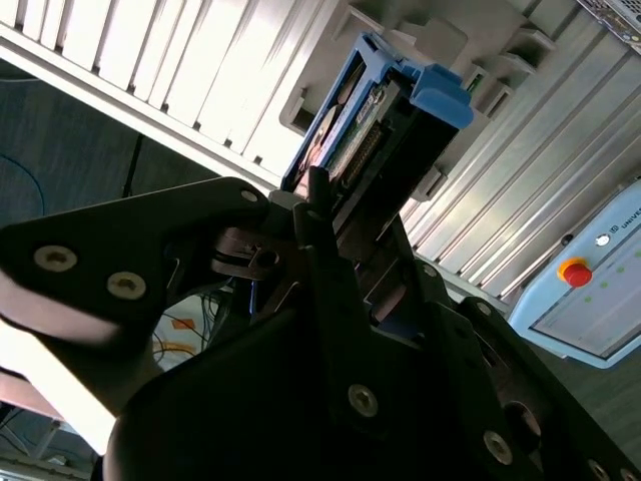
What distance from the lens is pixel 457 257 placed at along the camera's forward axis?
0.543 m

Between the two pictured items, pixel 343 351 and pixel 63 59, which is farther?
pixel 63 59

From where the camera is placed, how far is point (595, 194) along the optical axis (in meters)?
0.490

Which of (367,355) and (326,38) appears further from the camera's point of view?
(326,38)

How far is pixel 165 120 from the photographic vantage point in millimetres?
456

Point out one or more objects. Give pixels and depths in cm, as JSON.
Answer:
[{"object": "control pendant", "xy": [591, 302], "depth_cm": 53.6}, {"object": "disk", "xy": [371, 131], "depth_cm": 13.4}]

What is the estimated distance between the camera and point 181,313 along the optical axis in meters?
1.510

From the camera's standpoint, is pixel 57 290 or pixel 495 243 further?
pixel 495 243

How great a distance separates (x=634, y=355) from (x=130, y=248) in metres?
2.362

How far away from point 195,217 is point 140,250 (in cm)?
1.8

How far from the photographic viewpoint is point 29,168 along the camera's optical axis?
4.502ft

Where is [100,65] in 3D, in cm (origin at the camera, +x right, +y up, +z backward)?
(-23.9, 18.8, -42.8)

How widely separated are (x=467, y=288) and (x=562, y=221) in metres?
0.151

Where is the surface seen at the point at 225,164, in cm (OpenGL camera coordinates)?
(-11.5, 9.0, -48.5)

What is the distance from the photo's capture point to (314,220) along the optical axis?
0.375ft

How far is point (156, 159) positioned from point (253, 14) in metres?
1.062

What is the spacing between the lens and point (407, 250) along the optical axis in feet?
0.438

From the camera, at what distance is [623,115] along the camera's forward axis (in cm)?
44.1
